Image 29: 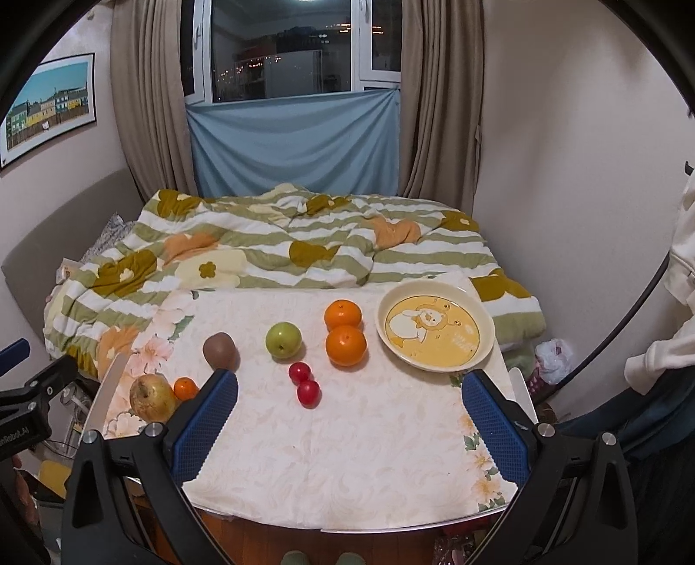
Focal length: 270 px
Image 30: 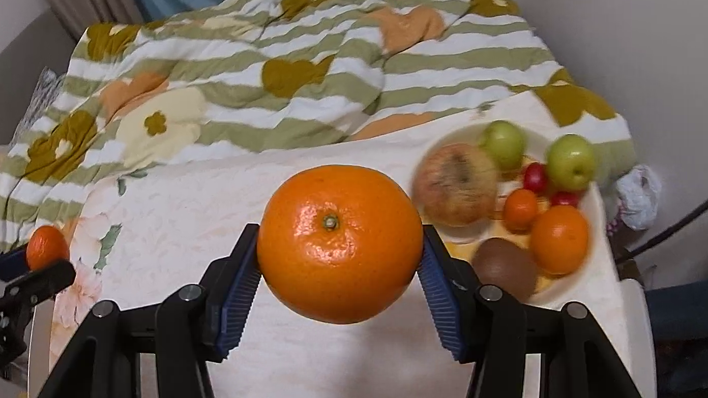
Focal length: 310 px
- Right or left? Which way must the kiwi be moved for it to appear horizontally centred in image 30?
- left
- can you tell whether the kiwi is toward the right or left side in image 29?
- left
